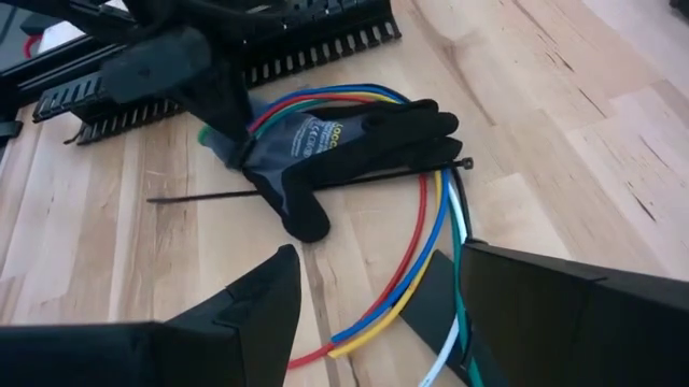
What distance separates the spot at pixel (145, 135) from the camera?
38.9cm

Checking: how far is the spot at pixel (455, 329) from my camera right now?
21.8cm

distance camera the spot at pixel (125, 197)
35.2cm

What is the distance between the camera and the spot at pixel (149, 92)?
19.2cm

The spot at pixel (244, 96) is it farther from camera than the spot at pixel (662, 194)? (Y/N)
Y

